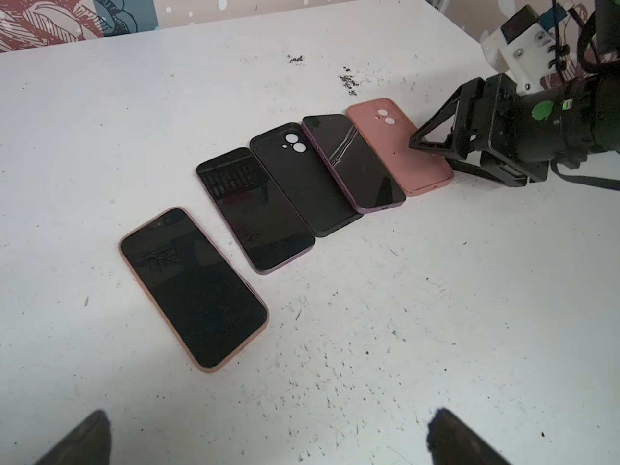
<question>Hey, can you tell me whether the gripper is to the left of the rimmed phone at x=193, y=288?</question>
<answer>no</answer>
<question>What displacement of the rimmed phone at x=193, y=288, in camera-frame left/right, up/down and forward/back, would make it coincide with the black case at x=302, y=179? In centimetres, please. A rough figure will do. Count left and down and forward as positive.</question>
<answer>[-11, -11, 8]</answer>
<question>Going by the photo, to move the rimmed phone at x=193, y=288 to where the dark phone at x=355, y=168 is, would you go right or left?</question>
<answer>right</answer>
